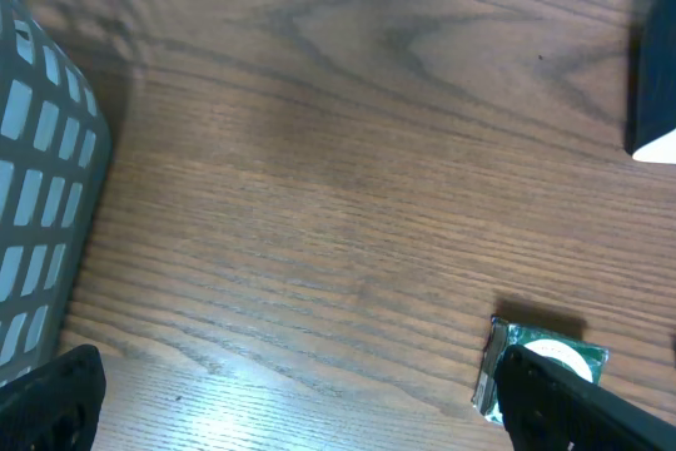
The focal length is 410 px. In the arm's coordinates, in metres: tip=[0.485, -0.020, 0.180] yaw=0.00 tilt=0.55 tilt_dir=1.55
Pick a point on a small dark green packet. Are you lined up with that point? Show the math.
Small dark green packet: at (581, 356)
Spot straight below the gripper: (291, 300)
Gap right in the image ≈ 0.178 m
Gap up in the image ≈ -0.030 m
Image right, in the arm's axes = (cos(yaw), sin(yaw)) = (cos(0.00), sin(0.00)) = (1.000, 0.000)
Image up, in the arm's axes = (-sin(yaw), cos(yaw)) = (0.000, 1.000)
Move = gap right · image right + gap up · image up = 0.178 · (1.000, 0.000) + (-0.030) · (0.000, 1.000) = (0.178, -0.030) m
Target = tip + move = (0.485, -0.020) + (0.178, -0.030) = (0.663, -0.050) m
Length of the move = √(0.178² + (-0.030)²) = 0.181 m
Lined up (within 0.02 m)? 0.181 ≥ 0.02, so no
